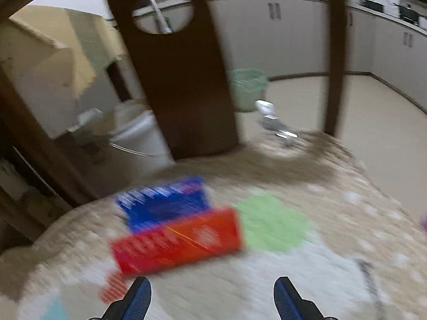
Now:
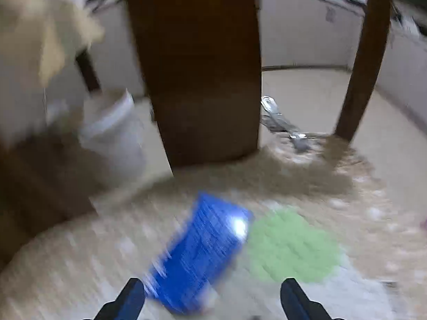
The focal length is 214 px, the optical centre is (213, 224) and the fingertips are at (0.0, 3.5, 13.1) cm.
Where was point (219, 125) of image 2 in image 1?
[205, 125]
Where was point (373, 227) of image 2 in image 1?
[349, 209]
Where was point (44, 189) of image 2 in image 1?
[78, 175]
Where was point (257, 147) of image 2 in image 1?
[239, 143]
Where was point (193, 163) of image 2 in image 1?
[188, 156]
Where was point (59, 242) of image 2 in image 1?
[85, 217]
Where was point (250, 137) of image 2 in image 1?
[231, 135]
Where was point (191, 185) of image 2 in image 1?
[186, 173]
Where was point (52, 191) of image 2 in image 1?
[83, 178]
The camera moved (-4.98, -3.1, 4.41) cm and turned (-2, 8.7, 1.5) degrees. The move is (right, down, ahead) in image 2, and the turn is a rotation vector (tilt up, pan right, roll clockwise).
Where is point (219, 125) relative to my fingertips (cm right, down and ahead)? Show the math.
Match in image 1: (205, 125)
Lens distortion: small
Corrected for the turn = (205, 125) rotated by (2, -8.7, -1.5) degrees = (169, 115)
Shift in x = 169 − 219 = -50 px
Pixels from centre = 169 − 213 = -44 px
Depth = (focal length × move right − pixels from centre × move ahead) / shift = (214 × (-4.98) − (-44) × 4.41) / (-50) = (-1065.72 − (-194.04)) / (-50) = -871.68 / (-50) = 17.4 cm
Right of the camera ≈ 0.5 cm
Down from the camera ≈ -8.7 cm
From the fingertips = (right, down, depth) − fingertips = (0.5, -8.7, 17.4) − (0.0, 3.5, 13.1) = (0.5, -12.2, 4.3) cm
If I closed now, would that point be between the fingertips? no
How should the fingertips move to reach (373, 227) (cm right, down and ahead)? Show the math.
Match in image 1: (349, 209)
Lens distortion: too large to triangulate
Depth by eye ≈ 17.9 cm
Right of the camera ≈ 16.9 cm
Down from the camera ≈ 0.3 cm
From the fingertips = (right, down, depth) − fingertips = (16.9, 0.3, 17.9) − (0.0, 3.5, 13.1) = (16.9, -3.2, 4.8) cm
If I closed now, would that point be between the fingertips? no
